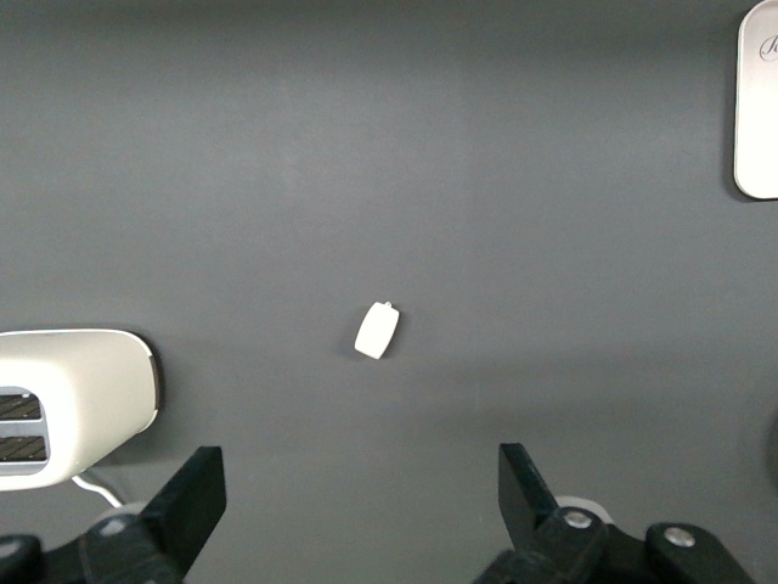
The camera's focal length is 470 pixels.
Give the distance from the end effector fingertips to the white toaster at (73, 403). [mm] 408
